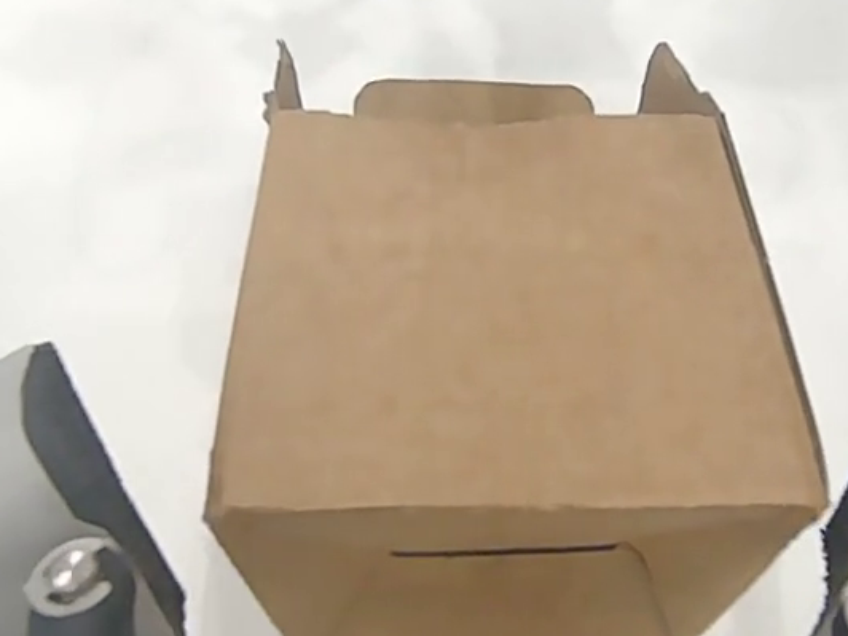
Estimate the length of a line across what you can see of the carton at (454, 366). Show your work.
True size: about 7.9 cm
Opposite edges: (225, 377), (795, 350)
Apparent size = sqrt((795 - 225)^2 + (377 - 350)^2) = 571 px
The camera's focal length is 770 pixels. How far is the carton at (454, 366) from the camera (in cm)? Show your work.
Distance = focal length * true size / apparent size = 770 * 7.9 / 571 = 10.7 cm
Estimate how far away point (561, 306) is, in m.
0.110
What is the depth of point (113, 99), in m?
0.264
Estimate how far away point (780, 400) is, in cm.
10.2
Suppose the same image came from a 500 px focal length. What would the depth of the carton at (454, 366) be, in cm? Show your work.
Distance = focal length * true size / apparent size = 500 * 7.9 / 571 = 6.9 cm
